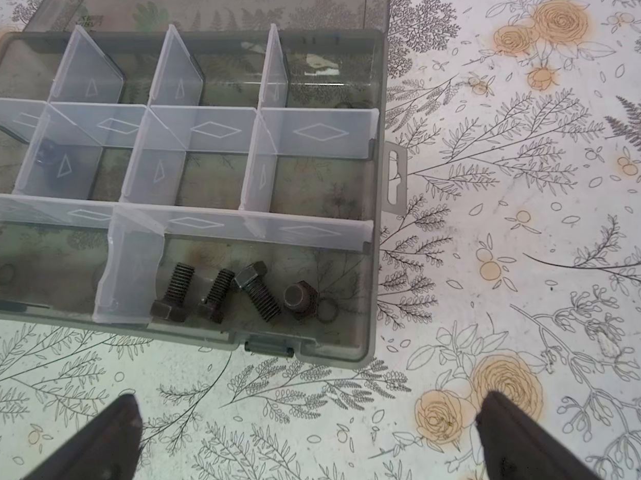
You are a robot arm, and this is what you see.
- What about the grey organizer box at <215, 187>, within 8 cm of the jaw tips?
- no
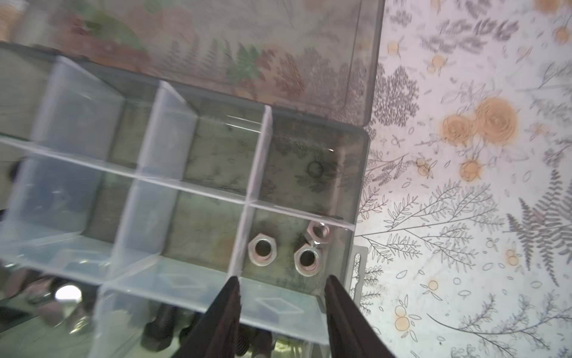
- What about the silver nut at <263, 250>, within 4 cm of the jaw tips?
- no
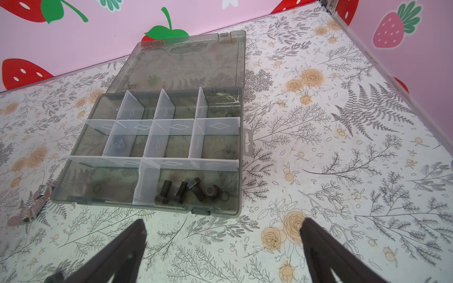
- What about the grey organizer box at <173, 136>, within 40 cm of the jaw tips?
- yes
